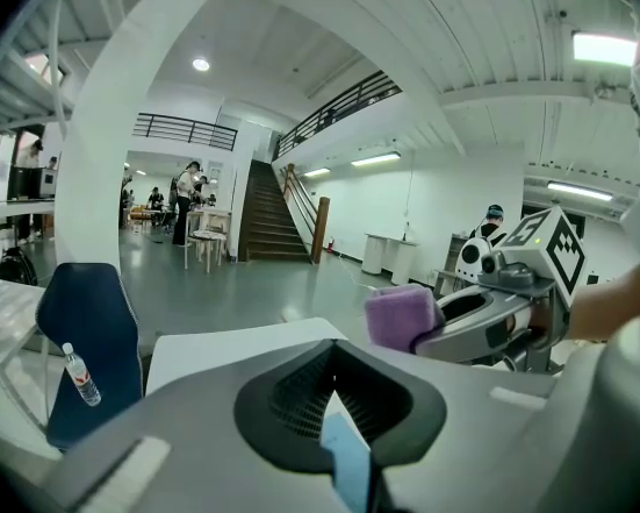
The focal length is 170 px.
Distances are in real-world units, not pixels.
<question>Calculate the distance from the spot at pixel (214,282) to the spot at pixel (325,219).</question>
<answer>6.7 ft or so.</answer>
<question>Next, the distance between the spot at pixel (268,241) and the spot at pixel (323,142).</question>
<answer>Looks like 7.2 ft.</answer>
<question>Not the pixel distance, the real one: how far is the spot at pixel (369,93) from the spot at pixel (467,305)?</question>
<answer>Looks like 11.9 ft.</answer>
<question>Can you tell how far the spot at pixel (441,194) is from the camera?</question>
<answer>7.7 ft, roughly.</answer>
